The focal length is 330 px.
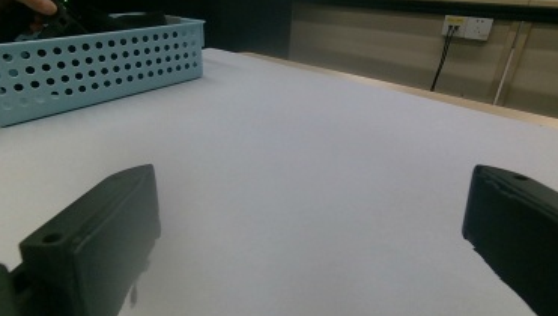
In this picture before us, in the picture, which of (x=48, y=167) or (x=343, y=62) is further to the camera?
(x=343, y=62)

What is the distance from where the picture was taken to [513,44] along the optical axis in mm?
1217

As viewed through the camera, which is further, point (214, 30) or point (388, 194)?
point (214, 30)

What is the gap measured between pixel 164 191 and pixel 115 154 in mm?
87

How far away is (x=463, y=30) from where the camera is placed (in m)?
1.274

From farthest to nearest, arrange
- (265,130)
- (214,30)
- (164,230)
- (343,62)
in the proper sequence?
(343,62)
(214,30)
(265,130)
(164,230)

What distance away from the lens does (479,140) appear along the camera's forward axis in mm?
332

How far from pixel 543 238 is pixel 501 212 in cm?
1.2

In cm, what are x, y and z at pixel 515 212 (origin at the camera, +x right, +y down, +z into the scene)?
(5.4, 1.3, 7.4)

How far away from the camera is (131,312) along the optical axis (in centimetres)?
16.6

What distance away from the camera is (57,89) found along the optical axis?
14.49 inches

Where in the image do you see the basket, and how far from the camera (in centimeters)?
(90, 65), 38.5 centimeters

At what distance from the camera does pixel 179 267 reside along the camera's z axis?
0.191 m

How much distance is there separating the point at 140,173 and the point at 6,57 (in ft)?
1.172

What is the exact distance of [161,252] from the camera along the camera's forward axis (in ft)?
0.659

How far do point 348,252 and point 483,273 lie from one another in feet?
0.252

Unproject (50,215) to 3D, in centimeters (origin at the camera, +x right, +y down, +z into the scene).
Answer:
(-16.0, 4.1, 22.8)

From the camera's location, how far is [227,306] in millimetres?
169
